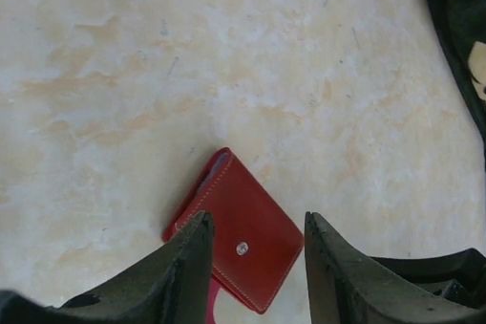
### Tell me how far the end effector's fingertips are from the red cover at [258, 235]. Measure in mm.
Roughly 149 millimeters.

